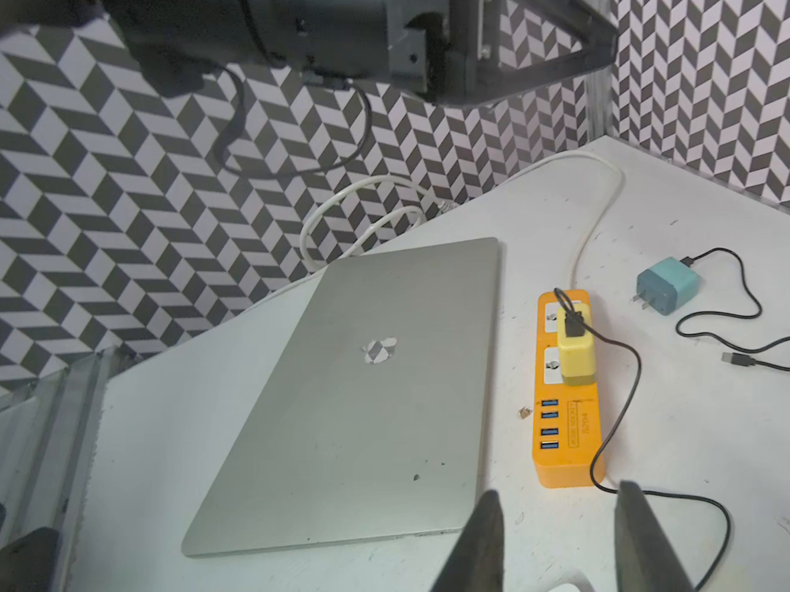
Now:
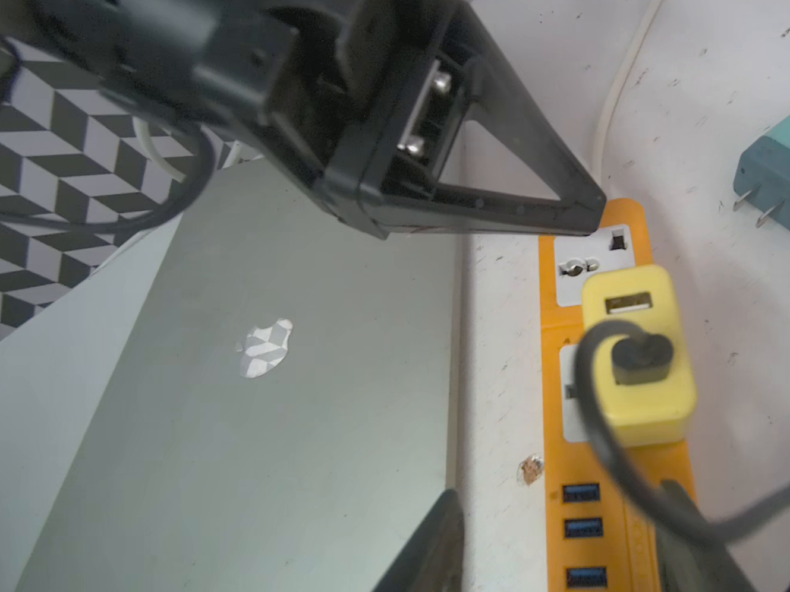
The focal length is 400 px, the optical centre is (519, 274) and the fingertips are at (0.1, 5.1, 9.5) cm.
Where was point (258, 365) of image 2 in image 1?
[376, 358]
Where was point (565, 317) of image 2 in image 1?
[546, 335]
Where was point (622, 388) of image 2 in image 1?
[566, 338]
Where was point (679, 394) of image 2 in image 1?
[587, 340]
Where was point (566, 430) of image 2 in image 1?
[545, 380]
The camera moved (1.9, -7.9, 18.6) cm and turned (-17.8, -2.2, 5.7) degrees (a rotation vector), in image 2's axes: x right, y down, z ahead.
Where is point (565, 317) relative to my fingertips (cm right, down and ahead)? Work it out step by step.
Match in image 1: (546, 335)
Lens distortion: small
With the camera's turn undone = (546, 335) rotated by (17.8, 2.2, -5.7) degrees = (561, 206)
Disparity in y = 206 - 317 = -111 px
Pixels from centre = 206 - 274 = -68 px
Depth = (focal length × move down - pixels from centre × move ahead) / disparity = (400 × (-7.9) - (-68) × 18.6) / (-111) = (-3160 - (-1264.8)) / (-111) = -1895.2 / (-111) = 17.1 cm
Right of the camera ≈ 1.9 cm
Down from the camera ≈ 1.7 cm
Offset = (right, down, depth) - fingertips = (1.9, 1.7, 17.1) - (0.1, 5.1, 9.5) = (1.8, -3.4, 7.6) cm
Between the fingers? no
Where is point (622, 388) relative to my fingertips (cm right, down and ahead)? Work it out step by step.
Match in image 1: (566, 338)
Lens distortion: small
With the camera's turn undone = (566, 338) rotated by (17.8, 2.2, -5.7) degrees = (582, 207)
Disparity in y = 207 - 388 = -181 px
Pixels from centre = 207 - 274 = -67 px
Depth = (focal length × move down - pixels from centre × move ahead) / disparity = (400 × (-7.9) - (-67) × 18.6) / (-181) = (-3160 - (-1246.2)) / (-181) = -1913.8 / (-181) = 10.6 cm
Right of the camera ≈ 2.7 cm
Down from the camera ≈ 2.8 cm
Offset = (right, down, depth) - fingertips = (2.7, 2.8, 10.6) - (0.1, 5.1, 9.5) = (2.6, -2.3, 1.1) cm
Between the fingers? no
